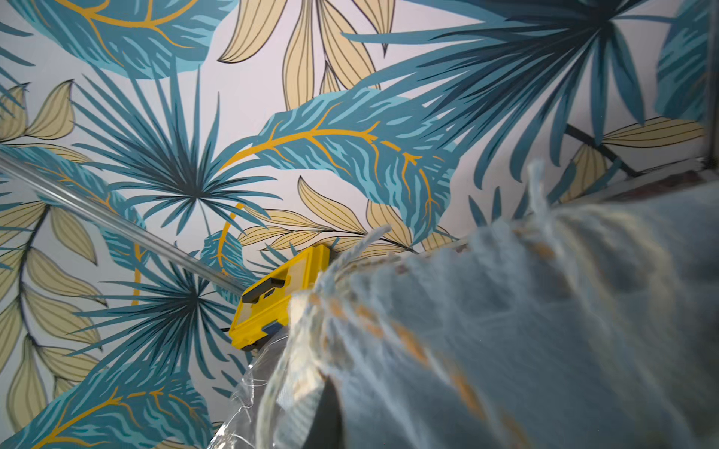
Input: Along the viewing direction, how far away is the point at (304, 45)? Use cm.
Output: 39.0 cm
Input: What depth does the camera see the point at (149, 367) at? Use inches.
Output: 28.1 in
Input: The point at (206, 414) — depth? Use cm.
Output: 78.1 cm
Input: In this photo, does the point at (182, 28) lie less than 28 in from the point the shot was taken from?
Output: yes
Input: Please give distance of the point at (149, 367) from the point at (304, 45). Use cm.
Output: 87.7 cm
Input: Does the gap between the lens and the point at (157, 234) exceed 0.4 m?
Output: yes
